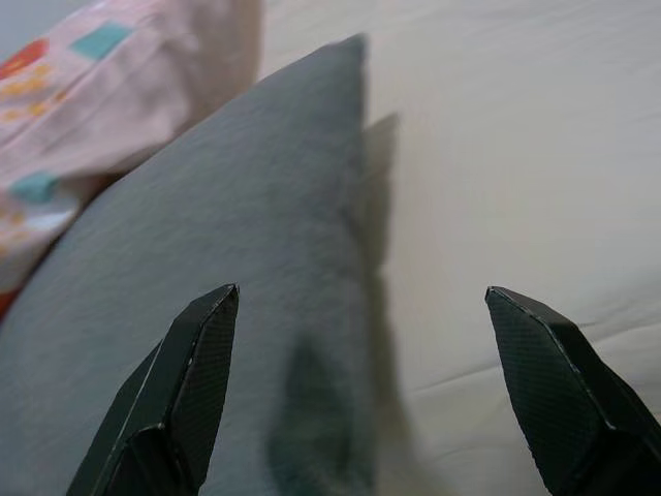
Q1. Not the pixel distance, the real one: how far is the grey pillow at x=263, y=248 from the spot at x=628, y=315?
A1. 17.2 cm.

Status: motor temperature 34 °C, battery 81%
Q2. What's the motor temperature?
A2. 34 °C

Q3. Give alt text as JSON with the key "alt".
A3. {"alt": "A robot gripper above a grey pillow on a cream sheet, with patterned pink fabric at the upper left"}

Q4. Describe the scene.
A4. A grey pillow lies on a cream-coloured sheet, with a pale pink patterned fabric item behind it at the upper left. Two dark gripper fingers reach in from the bottom of the view. The image is slightly blurry.

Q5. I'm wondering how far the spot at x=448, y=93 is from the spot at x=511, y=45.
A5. 6.5 cm.

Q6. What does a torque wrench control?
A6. How tightly a fastener is turned

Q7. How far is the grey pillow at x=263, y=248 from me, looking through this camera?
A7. 17.5 cm.

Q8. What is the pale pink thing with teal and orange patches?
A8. It is a soft, patterned fabric item, possibly a pillow or cover.

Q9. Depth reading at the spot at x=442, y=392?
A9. 21.3 cm.

